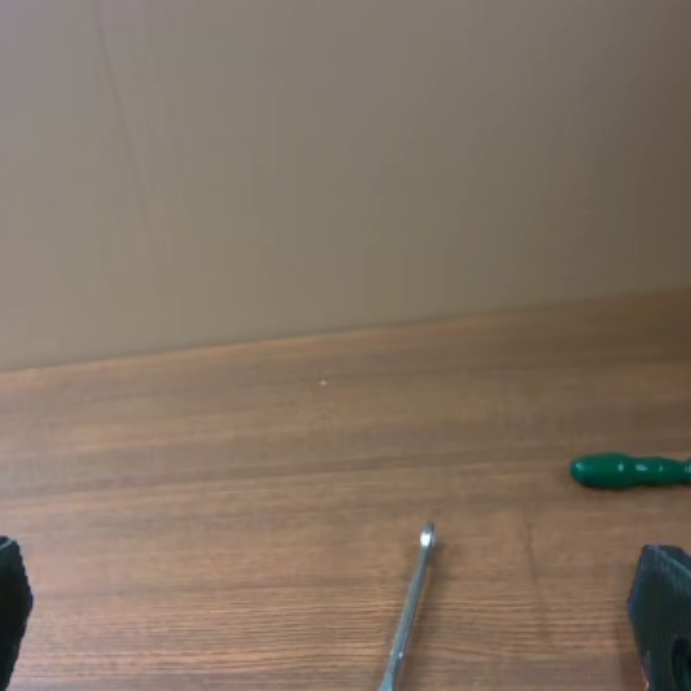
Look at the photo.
(1) If we want the green screwdriver located at 609,471 and the metal shaft located at 430,528 less likely to touch, which way should the green screwdriver located at 609,471 be nudged sideways in the picture, left or right?
Solution: Right
(2) Which gripper side, left or right, should face away from the green screwdriver located at 609,471 for a sideways push, as the camera sees it?
Solution: Left
